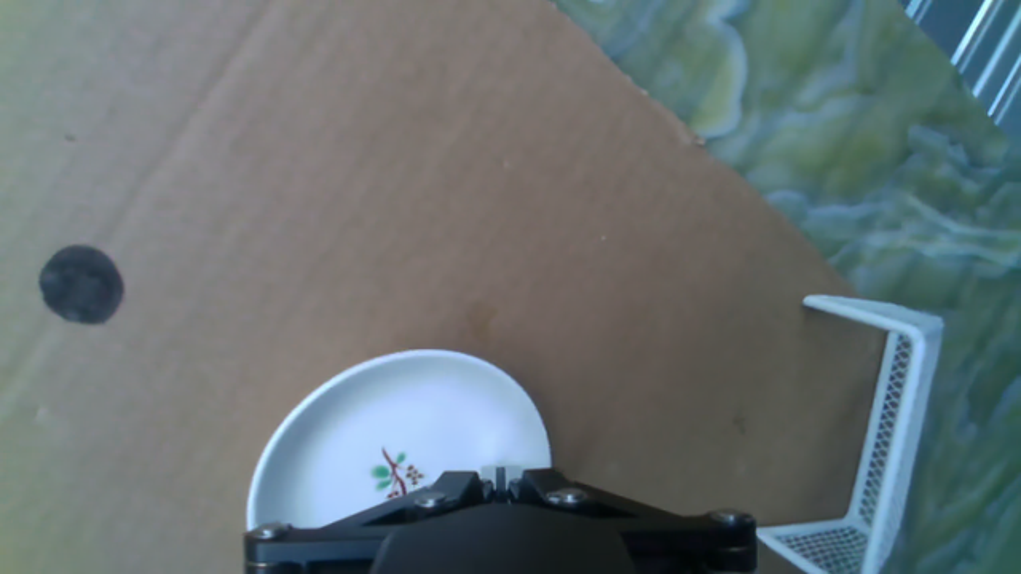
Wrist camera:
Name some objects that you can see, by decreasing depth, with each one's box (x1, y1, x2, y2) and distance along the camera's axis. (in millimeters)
white plastic basket: [758, 295, 943, 574]; 334 mm
white plate: [247, 351, 550, 528]; 226 mm
brown cardboard sheet: [0, 0, 881, 572]; 210 mm

